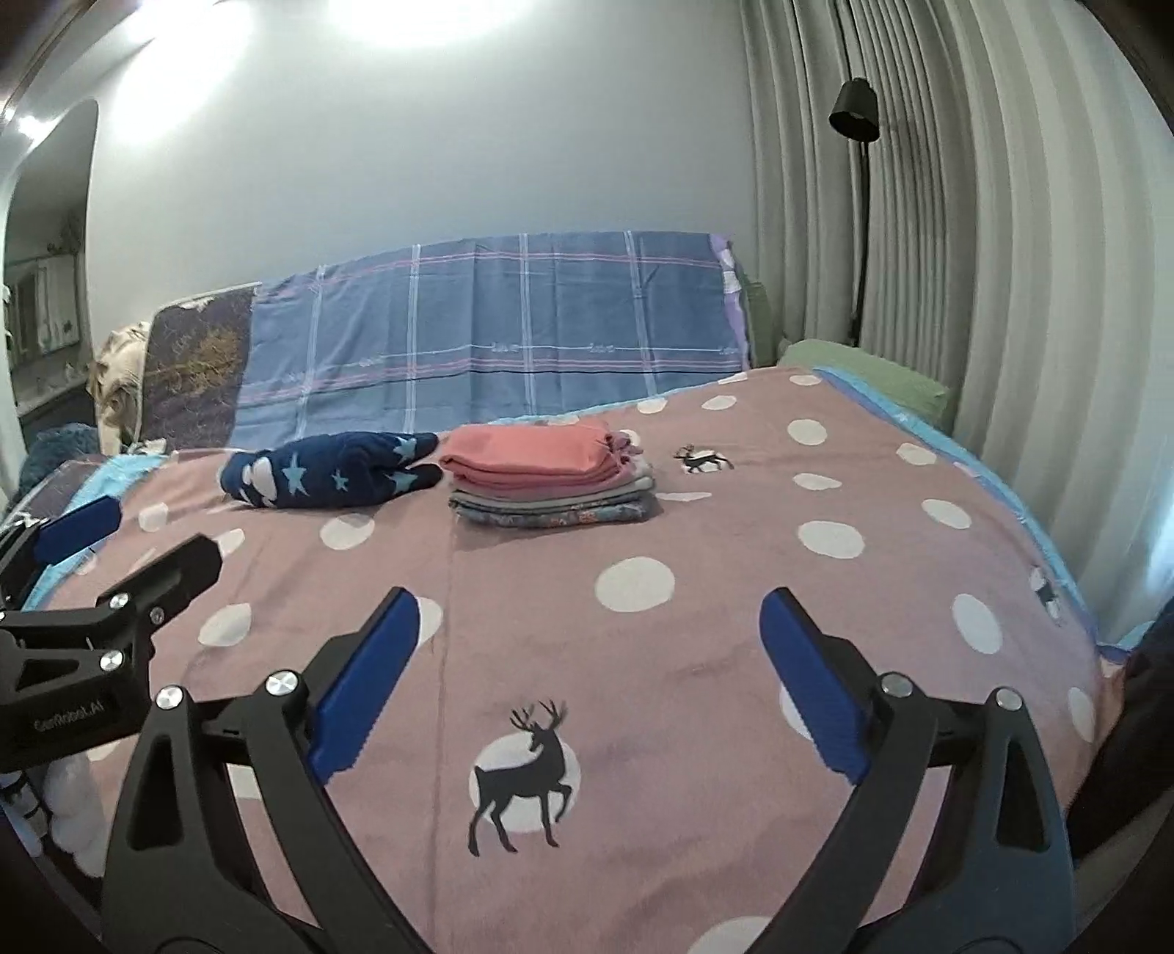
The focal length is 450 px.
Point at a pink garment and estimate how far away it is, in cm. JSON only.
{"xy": [486, 455], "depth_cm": 49.5}
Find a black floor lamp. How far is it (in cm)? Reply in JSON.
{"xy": [858, 130], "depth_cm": 66.9}
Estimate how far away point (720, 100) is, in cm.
117.9
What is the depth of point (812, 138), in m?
0.988
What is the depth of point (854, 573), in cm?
34.7
